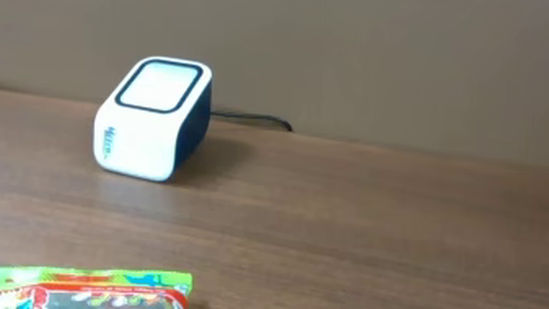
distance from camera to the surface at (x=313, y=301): 37.1 centimetres
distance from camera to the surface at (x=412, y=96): 59.3 centimetres
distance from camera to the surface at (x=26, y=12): 64.4 centimetres
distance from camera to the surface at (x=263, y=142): 60.4 centimetres
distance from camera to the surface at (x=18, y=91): 69.8 centimetres
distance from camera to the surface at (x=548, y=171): 58.7 centimetres
